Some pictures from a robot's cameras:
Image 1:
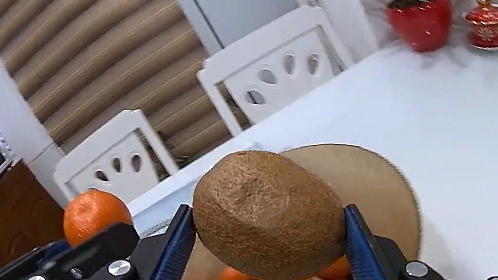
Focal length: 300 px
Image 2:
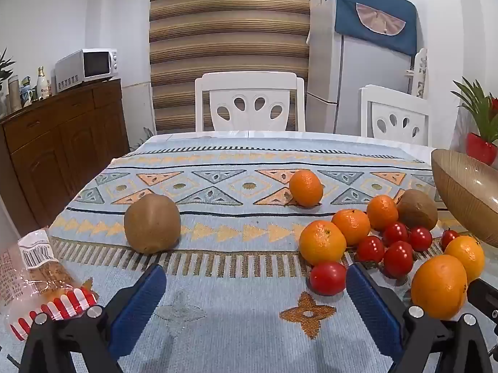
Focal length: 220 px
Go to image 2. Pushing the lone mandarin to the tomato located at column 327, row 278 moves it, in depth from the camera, closer
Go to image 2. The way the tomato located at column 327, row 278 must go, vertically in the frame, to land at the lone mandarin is up.
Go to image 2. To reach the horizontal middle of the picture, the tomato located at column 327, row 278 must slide left.
